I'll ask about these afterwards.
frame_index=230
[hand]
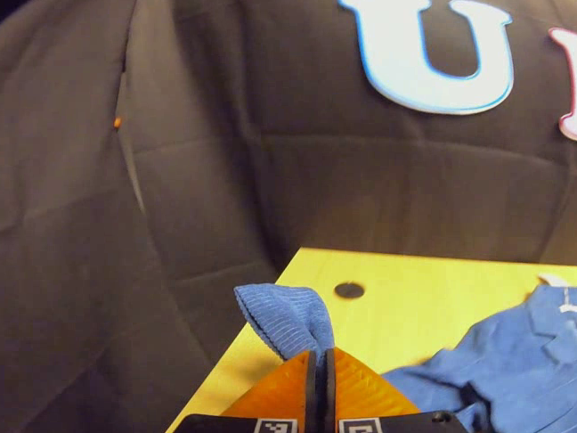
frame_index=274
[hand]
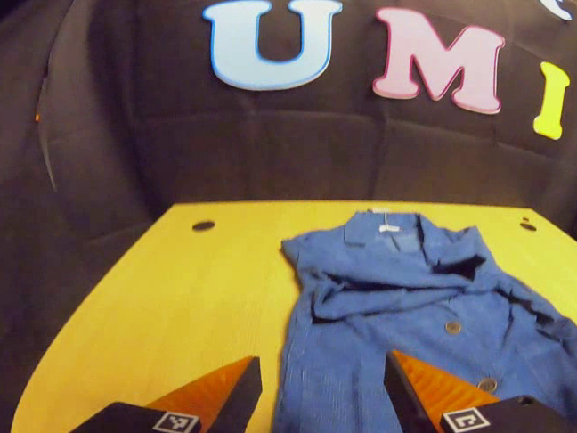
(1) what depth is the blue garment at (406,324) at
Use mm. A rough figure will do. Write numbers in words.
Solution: two hundred ninety-five millimetres
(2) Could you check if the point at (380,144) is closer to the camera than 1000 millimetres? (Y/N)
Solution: Y
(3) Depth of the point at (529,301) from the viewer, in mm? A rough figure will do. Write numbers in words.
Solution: two hundred seventy-six millimetres
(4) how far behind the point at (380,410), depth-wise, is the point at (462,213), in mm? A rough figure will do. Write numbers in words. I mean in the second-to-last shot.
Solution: four hundred thirty-six millimetres
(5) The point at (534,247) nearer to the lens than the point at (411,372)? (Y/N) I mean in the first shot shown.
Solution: N
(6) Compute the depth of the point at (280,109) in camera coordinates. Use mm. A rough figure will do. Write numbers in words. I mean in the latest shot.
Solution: six hundred sixty-five millimetres
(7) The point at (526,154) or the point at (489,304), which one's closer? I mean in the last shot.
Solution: the point at (489,304)
